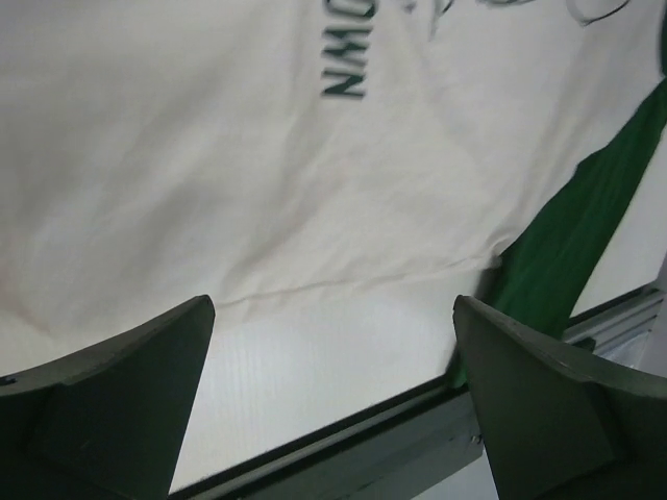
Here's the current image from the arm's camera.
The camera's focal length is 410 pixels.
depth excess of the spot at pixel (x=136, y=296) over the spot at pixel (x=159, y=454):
0.12 m
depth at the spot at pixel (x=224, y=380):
0.27 m
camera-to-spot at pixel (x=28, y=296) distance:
0.20 m
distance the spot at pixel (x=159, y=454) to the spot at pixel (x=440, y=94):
0.26 m
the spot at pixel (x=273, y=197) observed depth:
0.24 m
